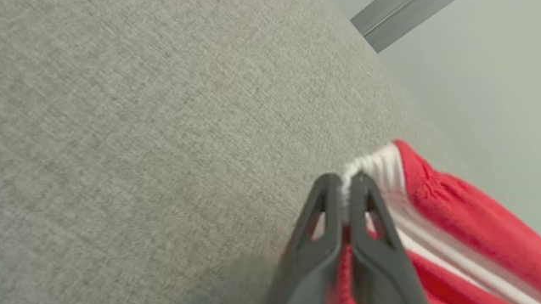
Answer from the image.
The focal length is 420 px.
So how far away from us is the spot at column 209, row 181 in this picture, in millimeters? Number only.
154
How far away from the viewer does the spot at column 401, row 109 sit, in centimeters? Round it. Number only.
31
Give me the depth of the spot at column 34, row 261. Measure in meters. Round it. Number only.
0.11
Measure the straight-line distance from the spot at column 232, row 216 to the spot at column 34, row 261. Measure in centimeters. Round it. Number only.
6
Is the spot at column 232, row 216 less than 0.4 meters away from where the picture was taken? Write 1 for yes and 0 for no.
1
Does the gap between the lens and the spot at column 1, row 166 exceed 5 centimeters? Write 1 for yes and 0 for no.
1
